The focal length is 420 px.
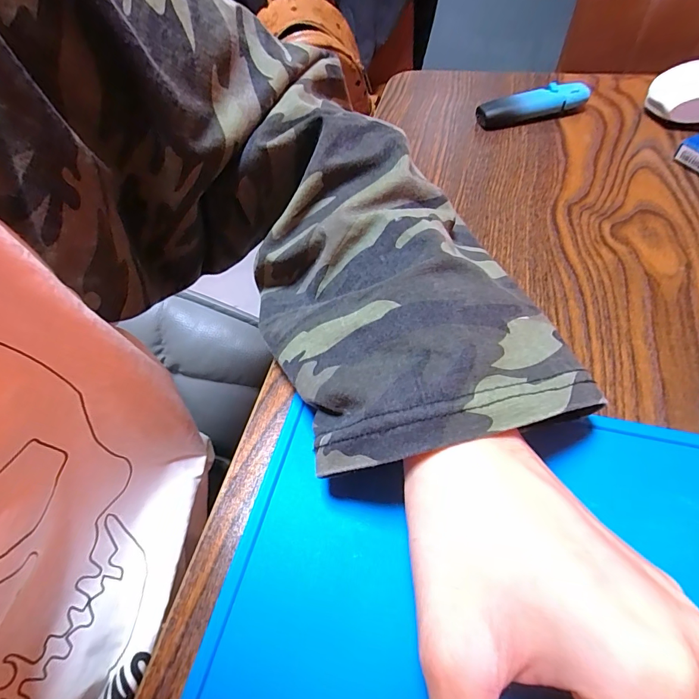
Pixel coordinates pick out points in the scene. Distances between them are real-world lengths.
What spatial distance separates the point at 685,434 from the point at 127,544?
0.339 meters

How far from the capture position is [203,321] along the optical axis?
45.3 cm

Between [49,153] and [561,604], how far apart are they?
0.224m

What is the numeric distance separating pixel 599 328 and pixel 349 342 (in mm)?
136

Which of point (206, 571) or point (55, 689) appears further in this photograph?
point (55, 689)

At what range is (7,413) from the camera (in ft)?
0.665

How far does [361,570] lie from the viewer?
15.8 centimetres

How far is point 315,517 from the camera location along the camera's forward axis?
17.1 cm

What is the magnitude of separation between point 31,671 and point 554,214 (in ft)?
1.416

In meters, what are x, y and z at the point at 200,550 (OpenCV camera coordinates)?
(-0.060, 0.081, 0.168)

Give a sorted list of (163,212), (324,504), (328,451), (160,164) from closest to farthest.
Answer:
(328,451)
(324,504)
(160,164)
(163,212)

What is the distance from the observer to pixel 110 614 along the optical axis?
0.936 feet

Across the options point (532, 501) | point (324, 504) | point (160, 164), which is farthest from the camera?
point (160, 164)

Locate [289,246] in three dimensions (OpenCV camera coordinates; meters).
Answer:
(-0.031, -0.053, 0.214)

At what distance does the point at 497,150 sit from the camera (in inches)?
12.17

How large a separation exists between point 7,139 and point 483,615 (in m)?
0.225

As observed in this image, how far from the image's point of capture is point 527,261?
0.243 meters

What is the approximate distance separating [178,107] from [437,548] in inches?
8.10

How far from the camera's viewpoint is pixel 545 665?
0.099 m

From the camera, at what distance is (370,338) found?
0.160m

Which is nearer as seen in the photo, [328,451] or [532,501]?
[532,501]

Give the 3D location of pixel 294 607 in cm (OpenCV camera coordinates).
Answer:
(-2.0, 9.5, 15.3)
